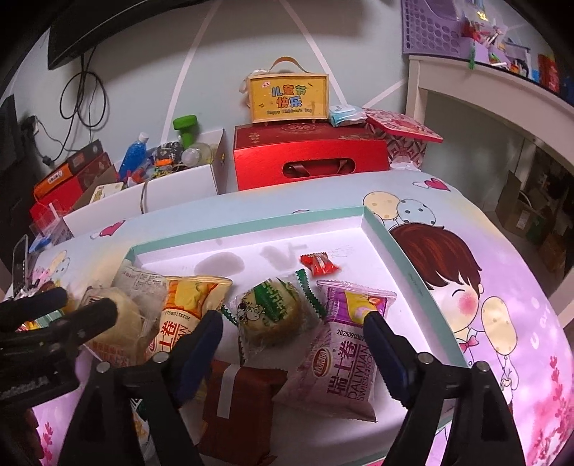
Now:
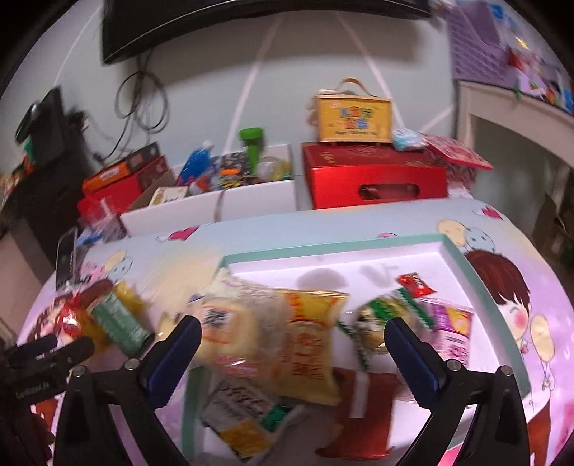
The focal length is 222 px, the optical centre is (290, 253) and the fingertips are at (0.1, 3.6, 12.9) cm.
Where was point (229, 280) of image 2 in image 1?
[129, 271]
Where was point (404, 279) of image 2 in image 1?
[308, 259]
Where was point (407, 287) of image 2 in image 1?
[309, 268]
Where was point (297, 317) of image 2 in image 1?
[167, 305]
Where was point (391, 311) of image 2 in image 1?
[276, 297]
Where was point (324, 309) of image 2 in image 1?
[197, 296]
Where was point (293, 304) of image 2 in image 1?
[170, 291]
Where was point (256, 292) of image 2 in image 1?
[149, 281]
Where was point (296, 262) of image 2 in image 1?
[197, 248]
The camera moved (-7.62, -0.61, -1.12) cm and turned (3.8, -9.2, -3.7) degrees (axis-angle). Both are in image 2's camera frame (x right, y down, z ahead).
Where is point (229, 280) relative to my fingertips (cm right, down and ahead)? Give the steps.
In image 1: (129, 271)
Lens distortion: too large to triangulate
Depth: about 22.0 cm
Right of the camera: about -6.2 cm
Down from the camera: about 2.8 cm
Offset = (right, down, depth) - fingertips = (-6.2, 2.8, 22.0) - (0.1, 3.6, 12.9) = (-6.3, -0.8, 9.1) cm
Between the fingers? no
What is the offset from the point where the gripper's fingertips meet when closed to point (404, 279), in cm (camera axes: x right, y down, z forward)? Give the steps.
In image 1: (308, 259)
Lens distortion: too large to triangulate
Depth: about 22.1 cm
Right of the camera: about 12.7 cm
Down from the camera: about 2.9 cm
Offset = (right, down, depth) - fingertips = (12.7, 2.9, 22.1) - (0.1, 3.6, 12.9) = (12.6, -0.7, 9.2) cm
Between the fingers? no
